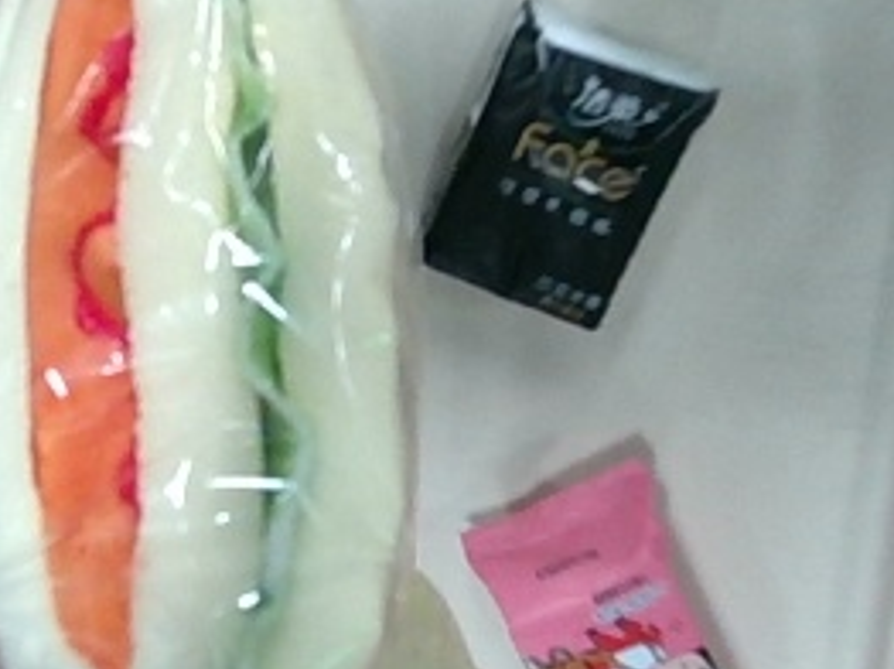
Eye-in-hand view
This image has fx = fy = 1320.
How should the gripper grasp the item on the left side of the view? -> Gently, to avoid crushing it
What does the black packet at x=571, y=162 measure across? Say it as you would aloud. -> Five centimetres.
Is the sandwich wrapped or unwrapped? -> Wrapped in clear plastic
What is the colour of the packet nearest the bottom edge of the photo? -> Pink
How long is the black packet at x=571, y=162, as best you can tell? Say it as you would aloud. -> Seven centimetres.
